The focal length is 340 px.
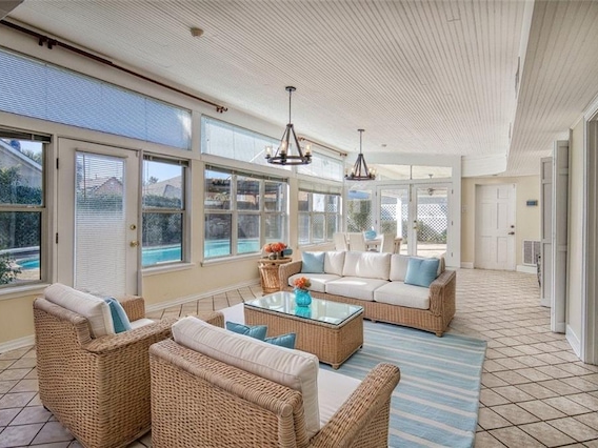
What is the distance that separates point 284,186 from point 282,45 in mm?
3847

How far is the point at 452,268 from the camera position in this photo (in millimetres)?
7988

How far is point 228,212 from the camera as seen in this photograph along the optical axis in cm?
558

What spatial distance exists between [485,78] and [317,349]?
3079 mm

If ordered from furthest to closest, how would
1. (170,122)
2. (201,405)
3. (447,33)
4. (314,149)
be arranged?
(314,149) > (170,122) > (447,33) > (201,405)

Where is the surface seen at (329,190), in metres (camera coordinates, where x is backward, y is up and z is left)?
(-8.49, 0.82, -0.73)

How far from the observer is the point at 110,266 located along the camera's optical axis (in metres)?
3.89

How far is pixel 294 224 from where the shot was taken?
706 cm

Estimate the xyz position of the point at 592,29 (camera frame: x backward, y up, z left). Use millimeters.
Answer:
(-1769, 973, -1466)

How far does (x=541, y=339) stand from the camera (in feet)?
11.5

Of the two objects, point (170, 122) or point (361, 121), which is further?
point (361, 121)

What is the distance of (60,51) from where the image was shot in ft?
11.1

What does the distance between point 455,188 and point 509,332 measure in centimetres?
511

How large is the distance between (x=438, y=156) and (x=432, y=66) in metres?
5.38

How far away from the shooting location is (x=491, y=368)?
9.25 feet

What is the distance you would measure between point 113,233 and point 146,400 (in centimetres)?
260

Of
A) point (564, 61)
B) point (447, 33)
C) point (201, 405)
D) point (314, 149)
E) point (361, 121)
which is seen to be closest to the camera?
point (201, 405)

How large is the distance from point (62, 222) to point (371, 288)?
336 cm

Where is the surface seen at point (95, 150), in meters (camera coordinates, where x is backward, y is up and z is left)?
(-3.71, 0.82, 2.28)

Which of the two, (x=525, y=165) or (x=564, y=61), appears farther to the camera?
(x=525, y=165)

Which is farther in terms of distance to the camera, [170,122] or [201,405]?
[170,122]

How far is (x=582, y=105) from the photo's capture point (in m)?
2.92

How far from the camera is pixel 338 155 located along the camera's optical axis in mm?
8917
